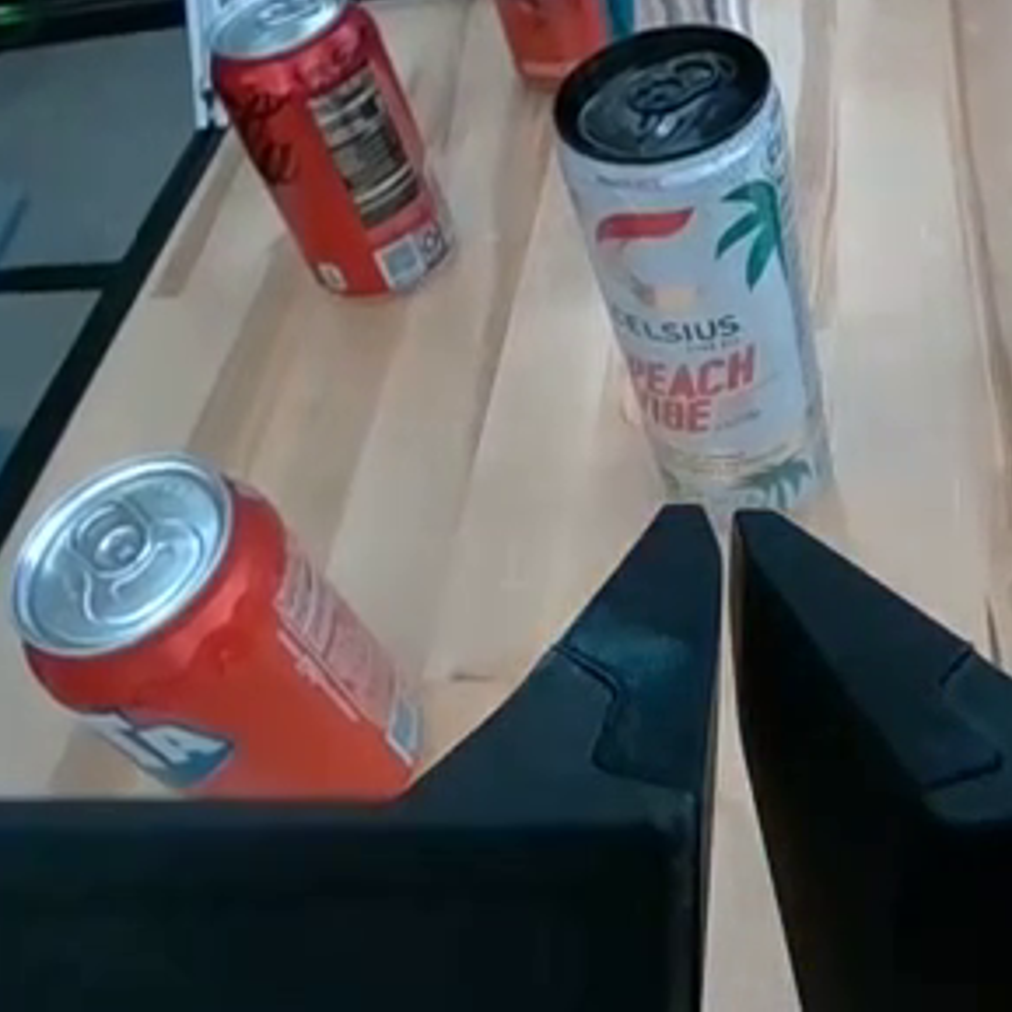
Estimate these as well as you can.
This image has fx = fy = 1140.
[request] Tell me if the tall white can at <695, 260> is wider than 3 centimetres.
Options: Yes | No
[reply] Yes
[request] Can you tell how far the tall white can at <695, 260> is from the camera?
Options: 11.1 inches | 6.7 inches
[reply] 11.1 inches
